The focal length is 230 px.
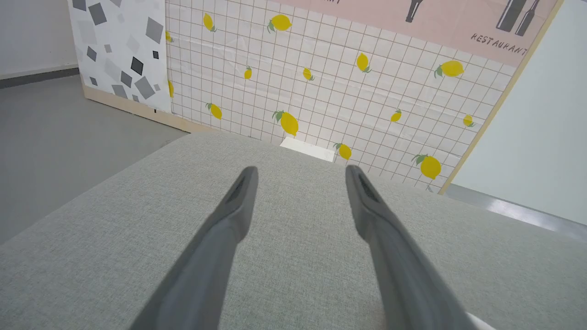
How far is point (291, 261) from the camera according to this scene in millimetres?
225

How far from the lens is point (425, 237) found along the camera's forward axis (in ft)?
0.952

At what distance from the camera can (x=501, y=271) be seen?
0.860 feet

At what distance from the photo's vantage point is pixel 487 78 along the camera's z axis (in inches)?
27.38

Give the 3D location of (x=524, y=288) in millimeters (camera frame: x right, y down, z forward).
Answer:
(275, 156, 245)

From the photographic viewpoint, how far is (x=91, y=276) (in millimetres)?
183

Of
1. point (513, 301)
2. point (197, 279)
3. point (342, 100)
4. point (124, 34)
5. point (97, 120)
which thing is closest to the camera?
point (197, 279)

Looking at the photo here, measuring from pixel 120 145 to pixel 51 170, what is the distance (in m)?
0.238

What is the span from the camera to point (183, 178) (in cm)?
30.9

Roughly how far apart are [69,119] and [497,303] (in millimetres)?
1529

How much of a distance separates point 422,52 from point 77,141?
1348 millimetres

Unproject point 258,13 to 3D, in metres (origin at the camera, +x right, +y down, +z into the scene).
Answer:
(-0.115, -0.501, 0.771)

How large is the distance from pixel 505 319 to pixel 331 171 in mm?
275

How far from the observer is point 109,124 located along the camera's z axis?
1.037 metres

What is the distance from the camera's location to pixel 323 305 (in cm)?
19.4

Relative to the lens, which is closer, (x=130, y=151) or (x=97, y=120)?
(x=130, y=151)

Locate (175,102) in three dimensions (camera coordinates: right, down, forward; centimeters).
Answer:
(-53.7, -25.3, 103.1)

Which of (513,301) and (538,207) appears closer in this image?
(513,301)

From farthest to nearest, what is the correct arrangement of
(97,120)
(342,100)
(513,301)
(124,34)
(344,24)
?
1. (97,120)
2. (124,34)
3. (342,100)
4. (344,24)
5. (513,301)

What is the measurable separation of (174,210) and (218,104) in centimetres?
80.0

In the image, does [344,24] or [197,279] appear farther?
[344,24]

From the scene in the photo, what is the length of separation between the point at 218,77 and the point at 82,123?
70.1 cm

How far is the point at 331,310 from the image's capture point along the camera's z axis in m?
0.192
